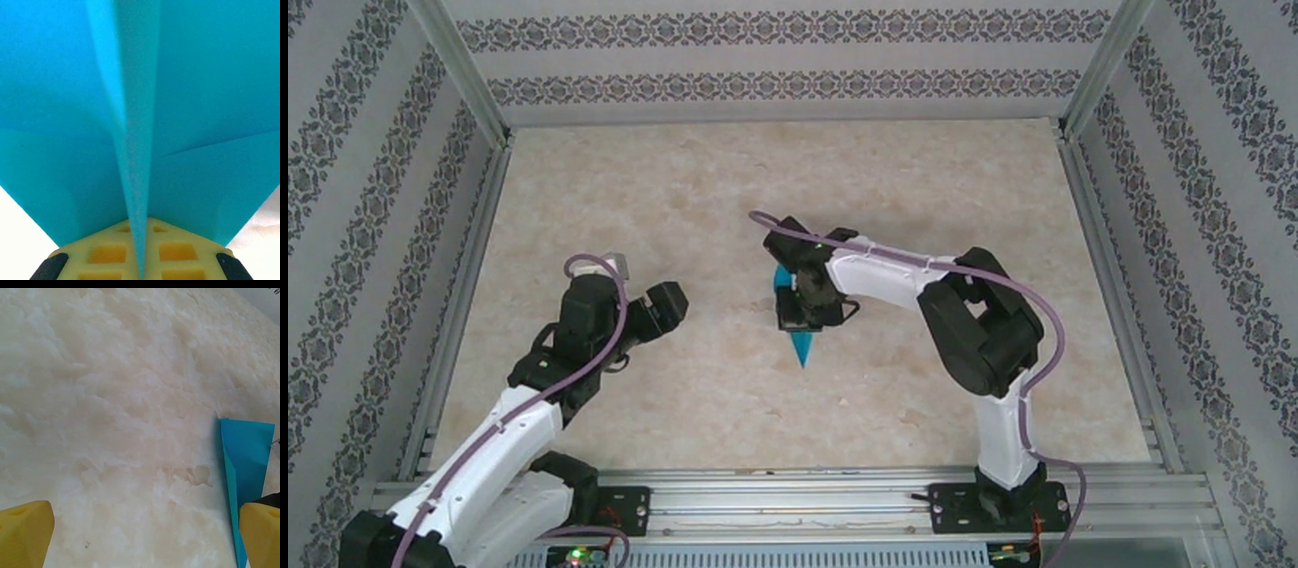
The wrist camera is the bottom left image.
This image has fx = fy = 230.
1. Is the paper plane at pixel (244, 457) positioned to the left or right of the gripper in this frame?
Right.
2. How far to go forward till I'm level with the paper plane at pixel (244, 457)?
~18.6 centimeters.
